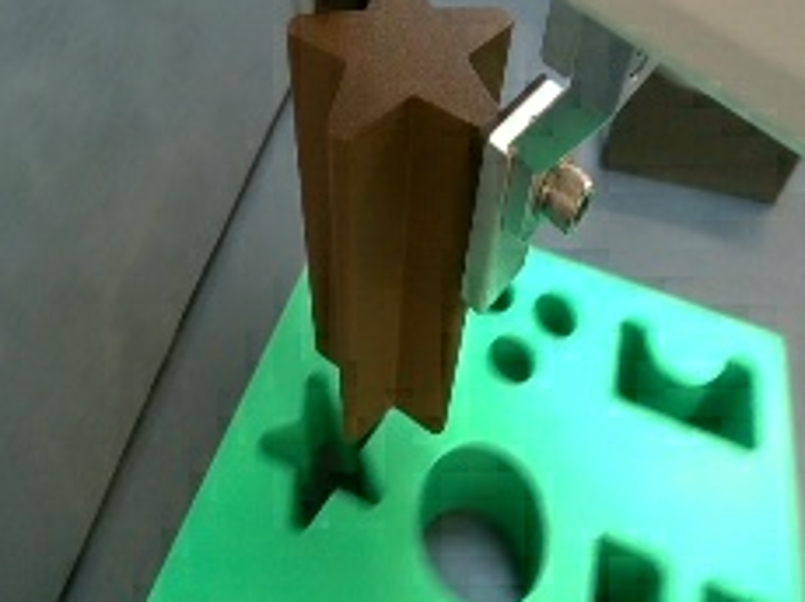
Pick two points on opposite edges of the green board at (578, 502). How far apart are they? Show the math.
True size ≈ 24.2 cm
Edge pixels: (197, 502), (796, 502)
Apparent size = 796 − 197 = 599 px
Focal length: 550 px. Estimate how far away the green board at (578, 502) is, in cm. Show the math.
Distance = focal length × true size ÷ apparent size = 550 × 24.2 ÷ 599 = 22.2 cm
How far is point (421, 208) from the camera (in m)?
0.128
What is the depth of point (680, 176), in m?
0.380
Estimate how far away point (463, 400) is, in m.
0.243
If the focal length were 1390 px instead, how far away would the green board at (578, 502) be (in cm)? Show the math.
Distance = focal length × true size ÷ apparent size = 1390 × 24.2 ÷ 599 = 56.2 cm
